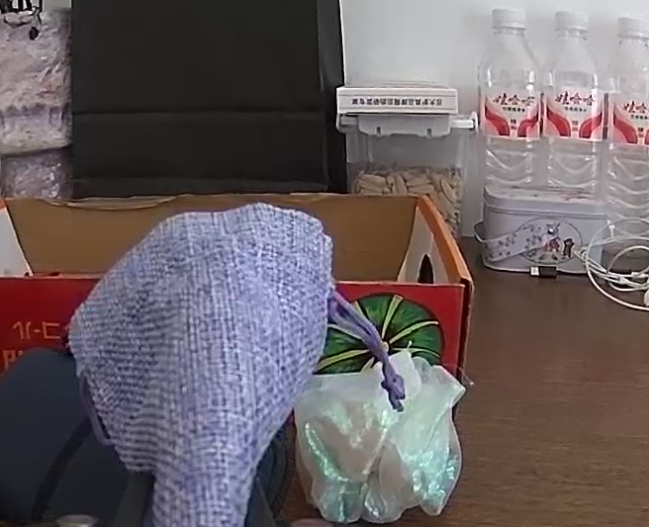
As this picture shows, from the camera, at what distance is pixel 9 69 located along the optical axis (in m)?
0.680

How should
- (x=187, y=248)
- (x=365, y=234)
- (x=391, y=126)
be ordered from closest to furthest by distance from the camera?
(x=187, y=248) < (x=365, y=234) < (x=391, y=126)

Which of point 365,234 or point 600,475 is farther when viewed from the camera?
point 365,234

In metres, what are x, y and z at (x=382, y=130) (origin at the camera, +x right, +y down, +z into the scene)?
(0.050, -0.112, 0.616)

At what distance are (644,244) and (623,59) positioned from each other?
176 mm

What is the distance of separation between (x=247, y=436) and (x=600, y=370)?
342 millimetres

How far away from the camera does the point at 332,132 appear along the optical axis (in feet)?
2.163

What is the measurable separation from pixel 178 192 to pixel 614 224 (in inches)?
16.51

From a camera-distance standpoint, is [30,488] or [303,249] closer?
[303,249]

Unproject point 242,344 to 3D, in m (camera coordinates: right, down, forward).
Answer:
(-0.015, 0.015, 0.138)

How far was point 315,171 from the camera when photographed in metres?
0.657

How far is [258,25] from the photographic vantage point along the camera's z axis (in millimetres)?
637

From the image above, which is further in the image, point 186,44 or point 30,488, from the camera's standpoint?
point 186,44

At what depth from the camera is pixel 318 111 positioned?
64.2 centimetres

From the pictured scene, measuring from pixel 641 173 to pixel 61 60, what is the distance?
0.579m

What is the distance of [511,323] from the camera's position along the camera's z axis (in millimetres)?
490

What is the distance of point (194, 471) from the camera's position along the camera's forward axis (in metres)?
0.113

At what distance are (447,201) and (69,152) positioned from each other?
386 millimetres

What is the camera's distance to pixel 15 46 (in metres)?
0.674

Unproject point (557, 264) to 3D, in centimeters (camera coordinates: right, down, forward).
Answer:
(20.0, -0.1, 60.9)

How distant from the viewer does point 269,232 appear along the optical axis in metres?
0.169

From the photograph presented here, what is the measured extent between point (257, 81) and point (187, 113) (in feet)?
0.248

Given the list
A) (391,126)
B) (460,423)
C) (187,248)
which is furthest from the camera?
(391,126)
